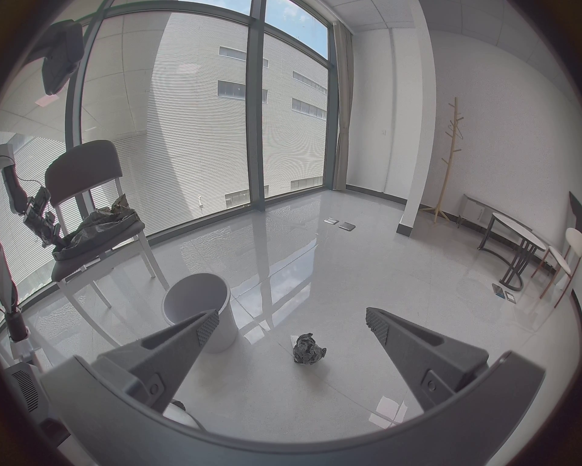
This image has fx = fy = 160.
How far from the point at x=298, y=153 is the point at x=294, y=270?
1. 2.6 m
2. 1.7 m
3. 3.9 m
2
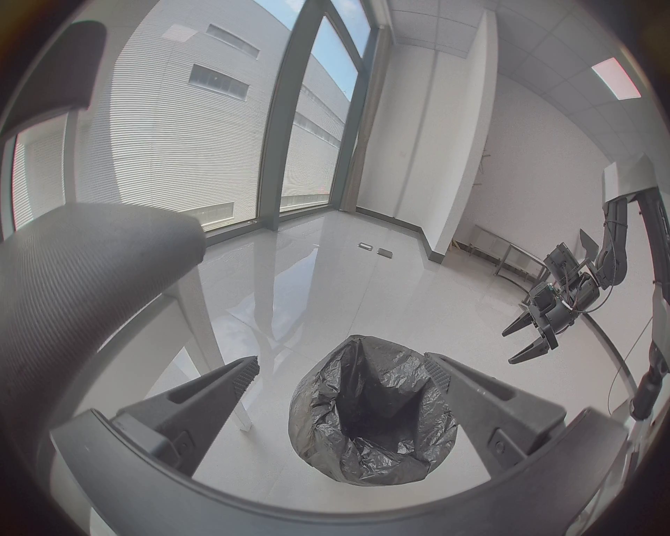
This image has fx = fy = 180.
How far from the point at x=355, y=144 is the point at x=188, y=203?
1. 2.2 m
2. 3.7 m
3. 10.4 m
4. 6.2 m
1
